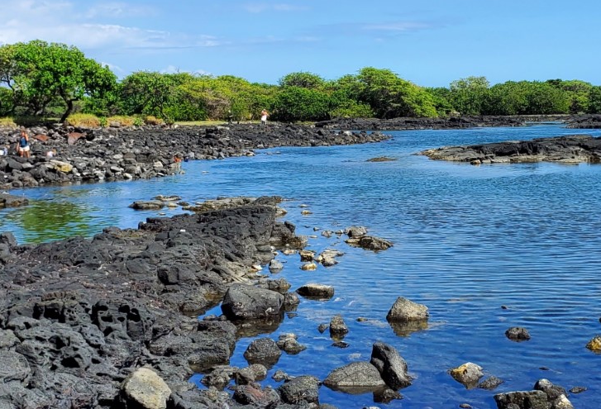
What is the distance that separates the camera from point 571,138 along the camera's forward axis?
60120 millimetres

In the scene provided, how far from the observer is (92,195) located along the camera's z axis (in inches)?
1419

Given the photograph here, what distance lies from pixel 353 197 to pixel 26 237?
49.8 feet

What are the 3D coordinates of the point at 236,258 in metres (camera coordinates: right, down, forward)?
(-1.63, 1.39, 19.90)

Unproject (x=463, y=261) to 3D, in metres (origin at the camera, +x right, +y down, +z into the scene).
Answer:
(4.58, 1.59, 19.82)

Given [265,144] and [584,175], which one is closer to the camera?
[584,175]

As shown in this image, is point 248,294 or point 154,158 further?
point 154,158

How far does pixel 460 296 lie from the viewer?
53.1 ft

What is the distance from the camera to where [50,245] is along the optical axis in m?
19.4

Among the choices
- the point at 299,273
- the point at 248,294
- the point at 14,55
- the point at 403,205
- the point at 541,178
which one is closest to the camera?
the point at 248,294

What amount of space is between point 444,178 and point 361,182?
5.58 meters

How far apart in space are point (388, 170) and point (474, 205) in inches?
662

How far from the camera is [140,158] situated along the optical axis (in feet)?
160

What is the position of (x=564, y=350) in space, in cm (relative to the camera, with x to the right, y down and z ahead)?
(458, 254, 1219)

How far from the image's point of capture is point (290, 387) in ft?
35.6

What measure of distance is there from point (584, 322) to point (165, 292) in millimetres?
8721

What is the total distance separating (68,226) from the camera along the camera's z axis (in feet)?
86.4

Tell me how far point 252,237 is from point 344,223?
5516 millimetres

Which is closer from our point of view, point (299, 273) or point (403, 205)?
point (299, 273)

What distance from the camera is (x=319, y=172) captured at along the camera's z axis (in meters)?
47.1

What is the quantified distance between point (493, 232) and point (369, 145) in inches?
1986

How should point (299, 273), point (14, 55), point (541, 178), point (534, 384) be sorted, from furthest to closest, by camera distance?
point (14, 55) → point (541, 178) → point (299, 273) → point (534, 384)

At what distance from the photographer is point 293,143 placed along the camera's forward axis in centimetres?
7359
